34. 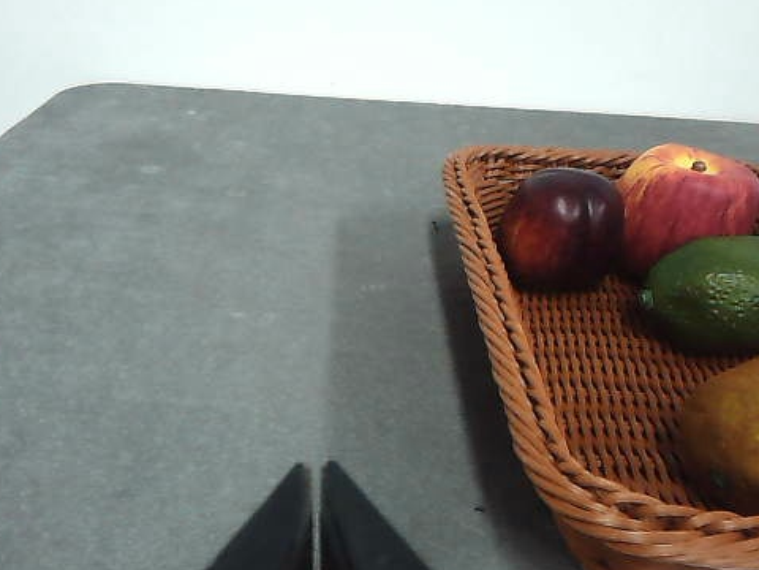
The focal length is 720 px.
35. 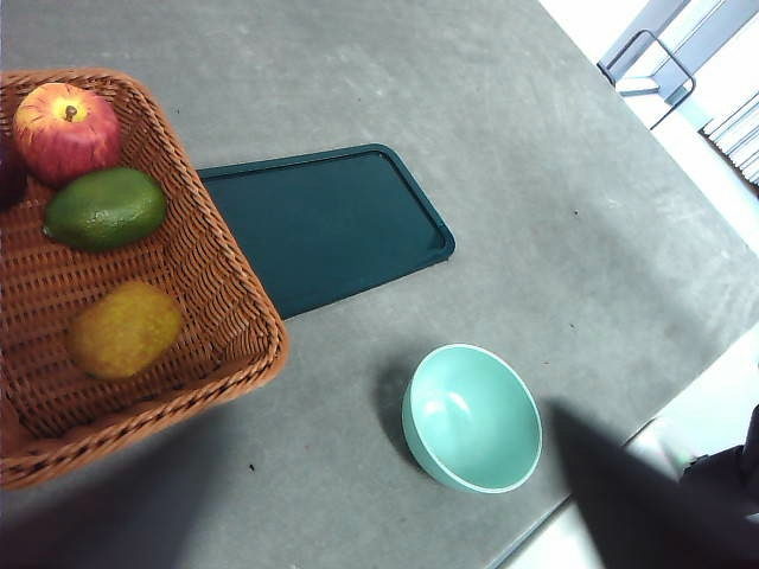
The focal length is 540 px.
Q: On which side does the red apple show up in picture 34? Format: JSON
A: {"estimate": "right"}
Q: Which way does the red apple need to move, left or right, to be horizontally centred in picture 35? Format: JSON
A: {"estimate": "right"}
